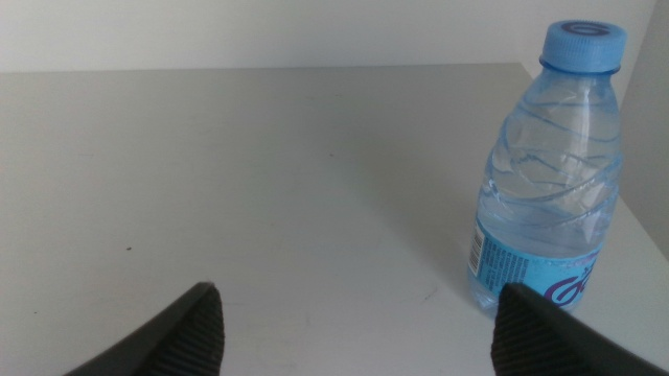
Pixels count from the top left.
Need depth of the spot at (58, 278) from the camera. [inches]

12.5 inches

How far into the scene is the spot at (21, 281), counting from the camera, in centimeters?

31.4 centimeters

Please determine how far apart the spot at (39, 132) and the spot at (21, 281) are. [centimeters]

22.3 centimeters

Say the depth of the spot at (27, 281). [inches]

12.4 inches

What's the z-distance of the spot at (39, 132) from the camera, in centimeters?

48.0 centimeters

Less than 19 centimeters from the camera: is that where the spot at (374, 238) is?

no

